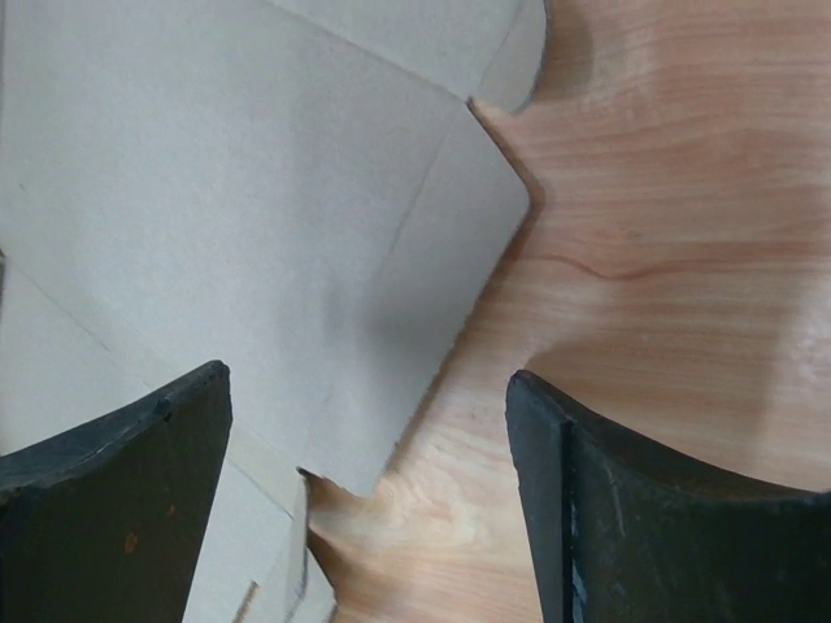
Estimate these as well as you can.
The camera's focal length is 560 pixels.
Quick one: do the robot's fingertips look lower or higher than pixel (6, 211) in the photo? Lower.
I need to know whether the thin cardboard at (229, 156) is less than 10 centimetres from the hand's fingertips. Yes.
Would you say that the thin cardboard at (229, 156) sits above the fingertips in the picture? Yes.
